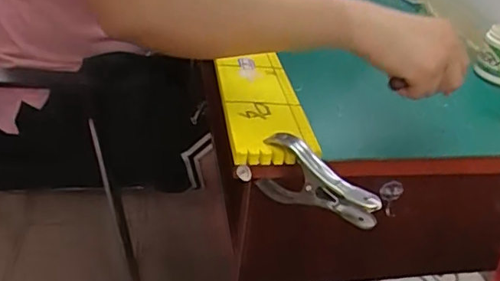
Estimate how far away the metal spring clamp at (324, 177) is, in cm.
46.0
